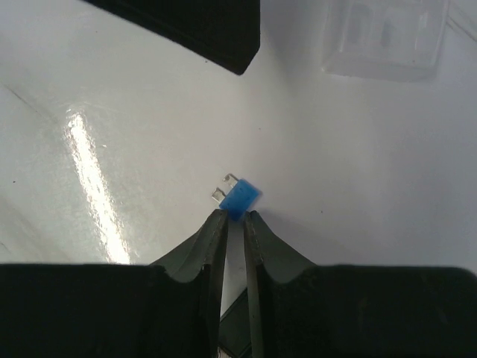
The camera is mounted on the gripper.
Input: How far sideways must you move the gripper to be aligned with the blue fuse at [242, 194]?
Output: 0.7 cm right
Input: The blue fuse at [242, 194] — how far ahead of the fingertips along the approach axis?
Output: Approximately 1.0 cm
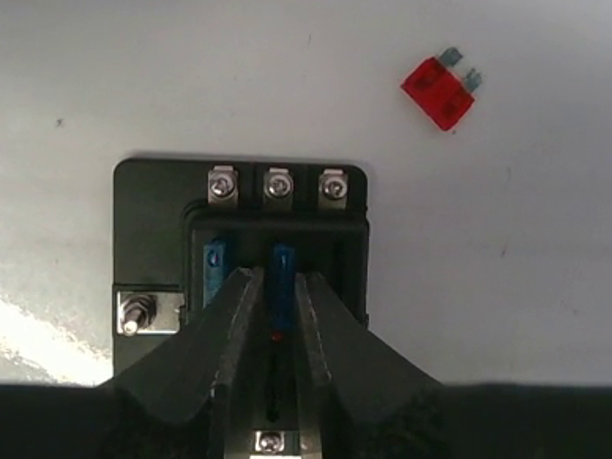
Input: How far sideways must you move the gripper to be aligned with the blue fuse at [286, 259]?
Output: 0.5 cm right
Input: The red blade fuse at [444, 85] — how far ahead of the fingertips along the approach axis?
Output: Approximately 5.7 cm
